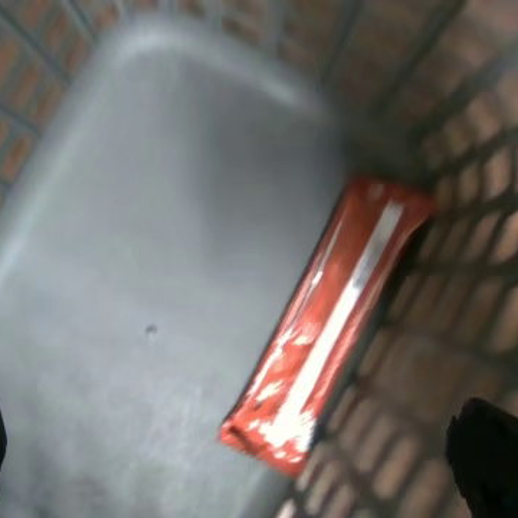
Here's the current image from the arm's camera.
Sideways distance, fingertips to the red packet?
right: 2.6 inches
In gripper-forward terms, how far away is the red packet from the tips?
6.0 inches
